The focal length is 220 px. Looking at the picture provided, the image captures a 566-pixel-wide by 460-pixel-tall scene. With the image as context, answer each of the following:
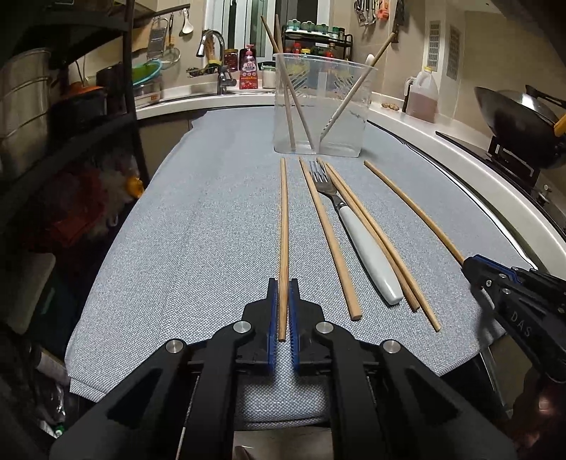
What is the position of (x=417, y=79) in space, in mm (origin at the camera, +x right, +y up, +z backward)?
(559, 627, -608)

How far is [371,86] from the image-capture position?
26.1cm

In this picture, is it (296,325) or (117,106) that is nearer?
(296,325)

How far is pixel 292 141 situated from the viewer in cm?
31.3

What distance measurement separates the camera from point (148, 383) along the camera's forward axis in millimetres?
45

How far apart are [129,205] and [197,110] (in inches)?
18.76

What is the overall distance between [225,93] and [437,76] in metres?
1.083

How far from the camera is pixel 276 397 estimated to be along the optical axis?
3.18 inches

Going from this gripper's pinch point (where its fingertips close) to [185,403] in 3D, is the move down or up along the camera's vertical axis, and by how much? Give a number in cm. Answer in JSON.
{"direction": "down", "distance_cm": 2.3}

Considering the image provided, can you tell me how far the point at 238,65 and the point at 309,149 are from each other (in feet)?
3.652

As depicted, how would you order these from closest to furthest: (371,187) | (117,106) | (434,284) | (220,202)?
(434,284) < (220,202) < (371,187) < (117,106)

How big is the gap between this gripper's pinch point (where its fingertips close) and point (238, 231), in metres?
0.065

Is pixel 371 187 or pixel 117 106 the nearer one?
pixel 371 187

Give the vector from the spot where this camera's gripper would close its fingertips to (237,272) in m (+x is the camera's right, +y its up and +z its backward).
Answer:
(-0.030, 0.006, -0.011)

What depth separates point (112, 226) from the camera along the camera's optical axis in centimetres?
62.4

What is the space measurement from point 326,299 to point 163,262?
0.385 feet

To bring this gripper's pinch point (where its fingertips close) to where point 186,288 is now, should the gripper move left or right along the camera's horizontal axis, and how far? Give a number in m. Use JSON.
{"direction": "left", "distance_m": 0.062}

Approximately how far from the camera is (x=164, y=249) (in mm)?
152

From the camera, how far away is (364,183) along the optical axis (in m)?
0.257

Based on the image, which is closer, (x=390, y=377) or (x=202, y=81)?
(x=390, y=377)

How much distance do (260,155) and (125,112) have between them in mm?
704

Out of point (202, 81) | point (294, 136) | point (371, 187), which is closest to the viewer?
point (371, 187)

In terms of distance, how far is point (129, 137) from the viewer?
0.626 meters

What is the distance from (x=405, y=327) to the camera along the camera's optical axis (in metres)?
0.110

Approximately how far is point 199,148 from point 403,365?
38.3 centimetres

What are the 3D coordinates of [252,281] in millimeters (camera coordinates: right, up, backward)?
(-20, -33, -137)

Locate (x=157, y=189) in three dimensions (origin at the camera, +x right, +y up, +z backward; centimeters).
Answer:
(-14.8, 4.7, -22.2)
